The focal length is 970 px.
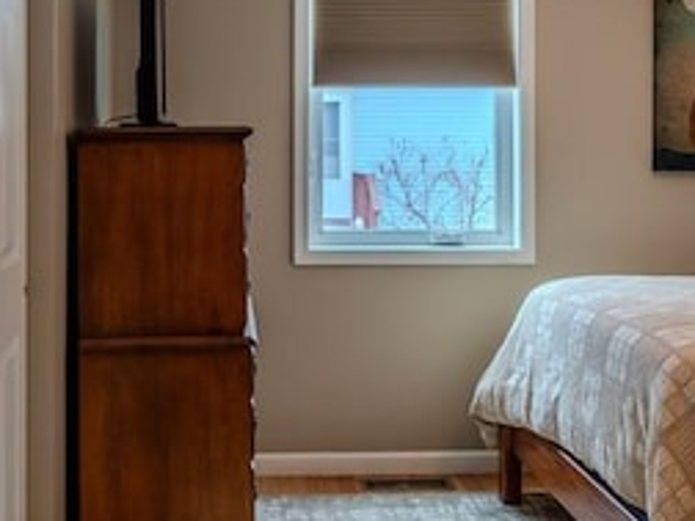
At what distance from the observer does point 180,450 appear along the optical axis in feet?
9.36

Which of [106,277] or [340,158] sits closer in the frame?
[106,277]

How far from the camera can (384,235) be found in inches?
169

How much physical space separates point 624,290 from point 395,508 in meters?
1.20

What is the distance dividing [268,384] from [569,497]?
58.5 inches

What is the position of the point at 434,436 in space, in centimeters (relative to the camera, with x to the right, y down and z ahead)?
(36, 75, 429)

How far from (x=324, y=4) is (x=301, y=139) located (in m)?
0.59

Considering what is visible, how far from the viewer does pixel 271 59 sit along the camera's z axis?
411 centimetres

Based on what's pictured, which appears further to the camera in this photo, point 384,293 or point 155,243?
point 384,293

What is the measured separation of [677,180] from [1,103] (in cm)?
314

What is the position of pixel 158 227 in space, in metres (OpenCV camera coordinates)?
(-0.55, -0.10, 2.80)

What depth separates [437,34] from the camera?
165 inches

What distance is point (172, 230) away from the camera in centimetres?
281

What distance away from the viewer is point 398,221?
14.1 ft

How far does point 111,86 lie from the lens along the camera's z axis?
384cm

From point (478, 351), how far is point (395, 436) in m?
0.51

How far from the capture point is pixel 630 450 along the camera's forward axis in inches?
101

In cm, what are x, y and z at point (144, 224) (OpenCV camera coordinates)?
(-60, -11, 280)

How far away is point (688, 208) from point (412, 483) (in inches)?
66.7

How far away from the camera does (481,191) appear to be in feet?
14.2

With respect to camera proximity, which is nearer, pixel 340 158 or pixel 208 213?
pixel 208 213
